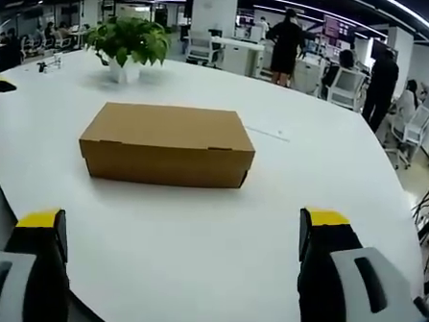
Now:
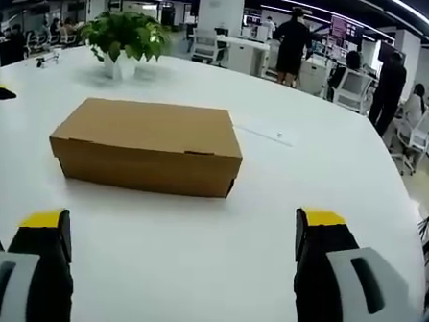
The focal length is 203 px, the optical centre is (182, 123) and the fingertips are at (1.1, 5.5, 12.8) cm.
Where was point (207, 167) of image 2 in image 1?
[223, 161]
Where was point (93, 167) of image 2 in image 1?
[118, 166]
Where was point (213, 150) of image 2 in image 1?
[230, 146]
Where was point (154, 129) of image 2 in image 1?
[176, 129]
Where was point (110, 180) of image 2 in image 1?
[135, 177]
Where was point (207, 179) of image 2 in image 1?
[222, 172]
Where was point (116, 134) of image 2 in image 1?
[143, 135]
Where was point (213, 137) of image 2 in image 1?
[227, 135]
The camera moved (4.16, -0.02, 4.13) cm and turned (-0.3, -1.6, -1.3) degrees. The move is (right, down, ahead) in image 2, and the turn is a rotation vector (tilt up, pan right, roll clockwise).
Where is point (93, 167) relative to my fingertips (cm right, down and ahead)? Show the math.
In image 1: (118, 166)
Lens distortion: too large to triangulate
Depth by eye ≈ 29.7 cm
Right of the camera ≈ -14.1 cm
Down from the camera ≈ 7.1 cm
Offset = (right, down, depth) − fingertips = (-14.1, 7.1, 29.7) − (1.1, 5.5, 12.8) = (-15.2, 1.6, 16.9) cm
Would closing now pinch that exact spot? no
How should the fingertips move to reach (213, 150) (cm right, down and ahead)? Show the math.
In image 1: (230, 146)
Lens distortion: small
Without the rotation = (230, 146) rotated by (0.3, 1.6, 1.3) degrees = (235, 146)
Disparity in x = 235 − 213 = 22 px
Pixels from centre = 235 − 182 = 53 px
Depth = (focal length × move right − pixels from centre × move ahead) ÷ disparity = (203 × 4.16 − 53 × 4.13) ÷ 22 = (844.48 − 218.89) ÷ 22 = 625.59 ÷ 22 = 28.4 cm
Right of the camera ≈ 4.5 cm
Down from the camera ≈ 3.8 cm
Offset = (right, down, depth) − fingertips = (4.5, 3.8, 28.4) − (1.1, 5.5, 12.8) = (3.4, -1.7, 15.6) cm
Would closing now pinch that exact spot? no
